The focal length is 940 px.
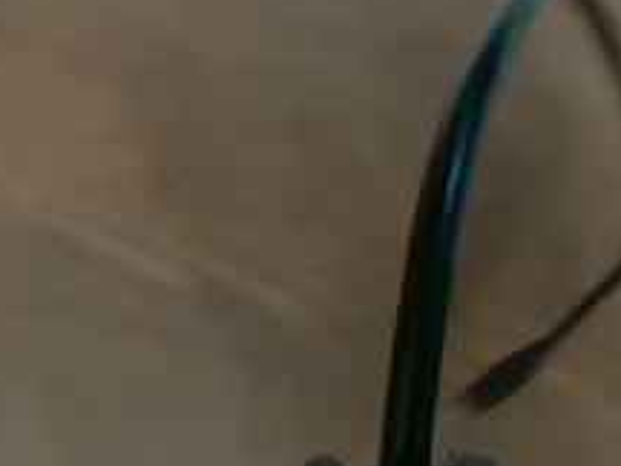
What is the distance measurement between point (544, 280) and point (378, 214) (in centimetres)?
8.5

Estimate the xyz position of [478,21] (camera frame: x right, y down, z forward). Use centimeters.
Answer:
(9.1, -11.4, 49.3)

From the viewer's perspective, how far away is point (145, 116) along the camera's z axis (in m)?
0.464

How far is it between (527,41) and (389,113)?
8.9 centimetres

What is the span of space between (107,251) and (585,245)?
22.5 cm

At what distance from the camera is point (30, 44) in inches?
18.77

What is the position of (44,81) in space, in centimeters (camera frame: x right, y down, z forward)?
(-12.9, -7.5, 46.9)

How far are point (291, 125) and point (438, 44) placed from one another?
0.301 ft

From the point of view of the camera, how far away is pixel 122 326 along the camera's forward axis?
0.424 m

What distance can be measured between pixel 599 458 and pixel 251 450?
152mm

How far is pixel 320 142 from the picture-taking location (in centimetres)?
46.2

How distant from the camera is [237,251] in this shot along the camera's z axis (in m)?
0.439

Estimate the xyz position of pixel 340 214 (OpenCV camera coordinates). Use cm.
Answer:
(1.5, -0.9, 44.7)

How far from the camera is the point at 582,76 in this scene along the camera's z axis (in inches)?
18.98

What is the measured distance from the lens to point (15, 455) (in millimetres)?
401

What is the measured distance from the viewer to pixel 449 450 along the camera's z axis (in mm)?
407

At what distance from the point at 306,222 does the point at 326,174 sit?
27mm

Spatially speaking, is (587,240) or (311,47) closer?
(587,240)

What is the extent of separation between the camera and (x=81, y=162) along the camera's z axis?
453mm
